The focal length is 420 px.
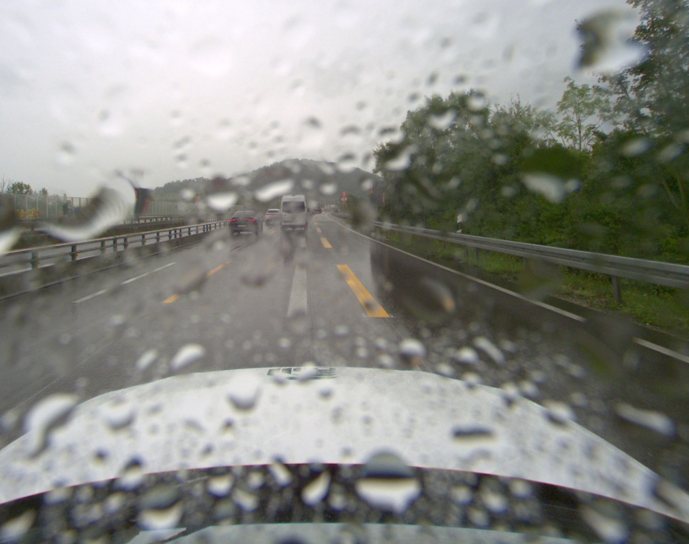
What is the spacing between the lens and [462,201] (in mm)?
24594

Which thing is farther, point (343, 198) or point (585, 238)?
point (343, 198)

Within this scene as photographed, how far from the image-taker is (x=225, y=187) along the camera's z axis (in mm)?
50913

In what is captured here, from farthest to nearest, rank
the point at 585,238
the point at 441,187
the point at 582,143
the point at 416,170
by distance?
the point at 416,170
the point at 441,187
the point at 582,143
the point at 585,238

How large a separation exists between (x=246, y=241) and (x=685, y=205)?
776 inches

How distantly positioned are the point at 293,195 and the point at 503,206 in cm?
1474

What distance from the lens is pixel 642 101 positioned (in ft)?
35.6

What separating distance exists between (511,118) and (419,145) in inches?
773

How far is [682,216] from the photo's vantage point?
401 inches

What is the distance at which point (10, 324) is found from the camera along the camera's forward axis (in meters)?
7.87

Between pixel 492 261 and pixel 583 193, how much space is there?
370 centimetres

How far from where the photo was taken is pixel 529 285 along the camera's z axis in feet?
30.1

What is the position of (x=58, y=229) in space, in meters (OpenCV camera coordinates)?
(-6.12, -0.87, 8.37)

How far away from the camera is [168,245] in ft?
59.9

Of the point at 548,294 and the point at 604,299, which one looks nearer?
the point at 604,299

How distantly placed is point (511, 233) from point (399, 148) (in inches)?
701

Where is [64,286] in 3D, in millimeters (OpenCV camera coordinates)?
(-6642, 363, 9484)

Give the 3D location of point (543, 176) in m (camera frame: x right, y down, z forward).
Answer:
(7.14, -3.52, 15.91)

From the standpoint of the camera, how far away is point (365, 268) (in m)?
54.4

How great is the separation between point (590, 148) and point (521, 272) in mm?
7400

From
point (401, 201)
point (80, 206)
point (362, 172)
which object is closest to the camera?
point (401, 201)

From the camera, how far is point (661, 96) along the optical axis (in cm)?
1050
